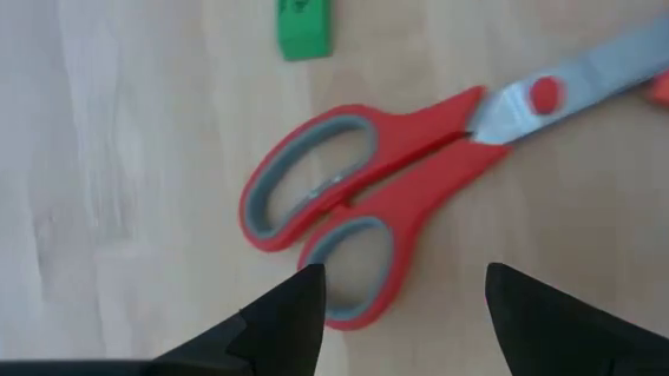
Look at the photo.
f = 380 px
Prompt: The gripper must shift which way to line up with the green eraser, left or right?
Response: Should be left.

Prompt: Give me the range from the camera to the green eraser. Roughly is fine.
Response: About 14 cm.

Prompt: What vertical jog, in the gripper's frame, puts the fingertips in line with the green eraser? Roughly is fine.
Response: 7 cm up in the wrist view.

